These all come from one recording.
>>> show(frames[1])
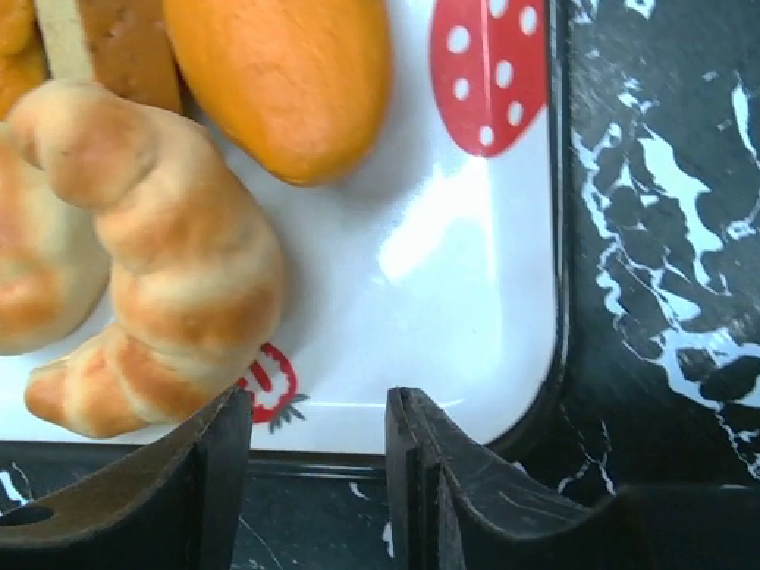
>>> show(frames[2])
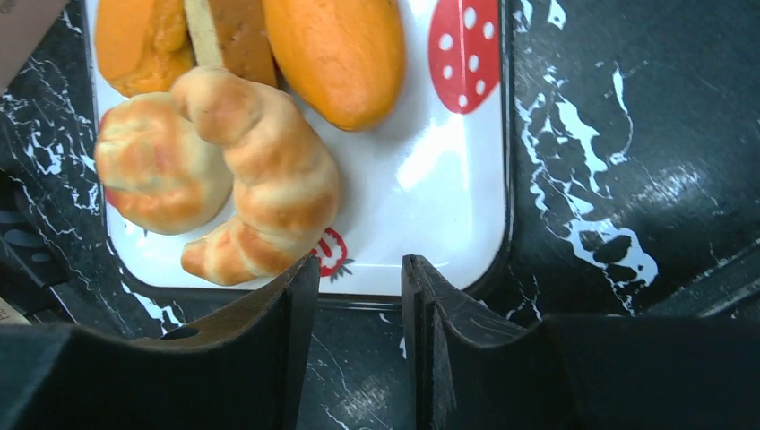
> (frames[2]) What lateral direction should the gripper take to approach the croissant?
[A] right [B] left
B
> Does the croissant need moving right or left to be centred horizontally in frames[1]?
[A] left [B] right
B
